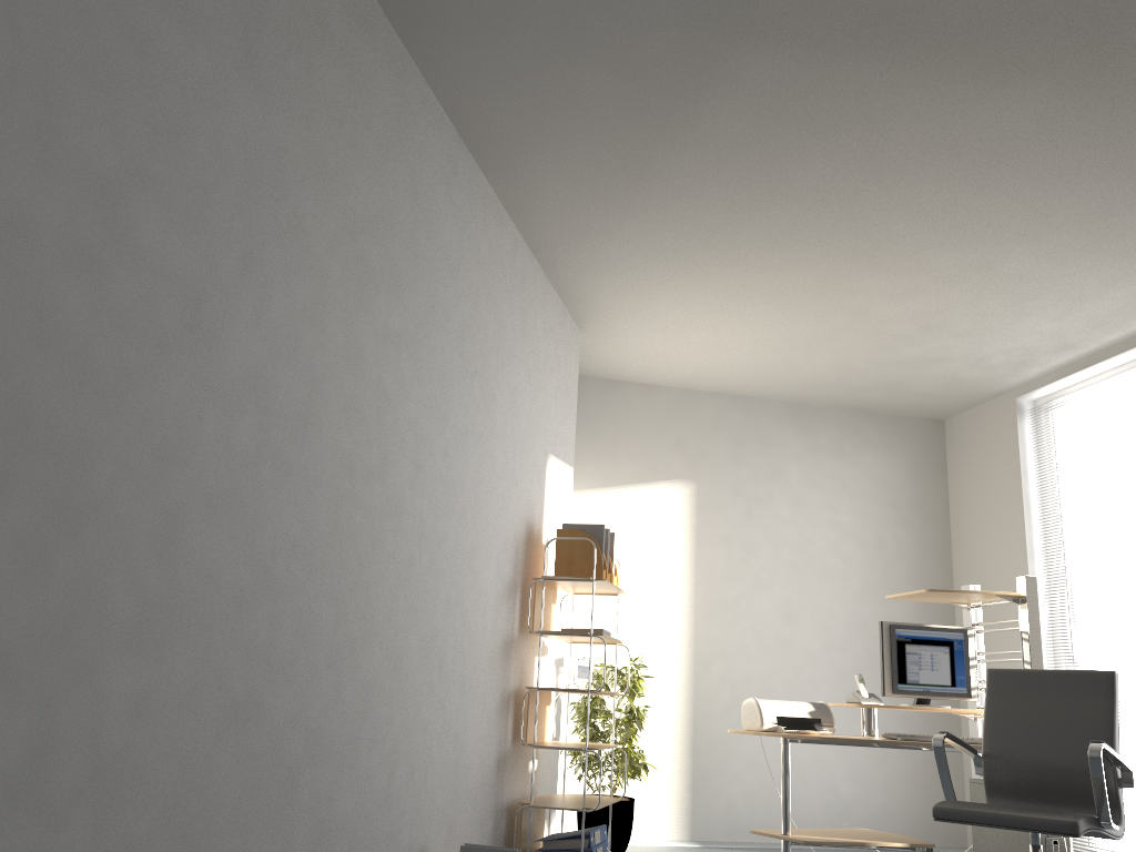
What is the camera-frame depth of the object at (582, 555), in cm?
481.9
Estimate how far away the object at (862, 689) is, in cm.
499.7
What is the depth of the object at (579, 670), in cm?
471.9
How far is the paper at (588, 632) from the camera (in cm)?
486.8
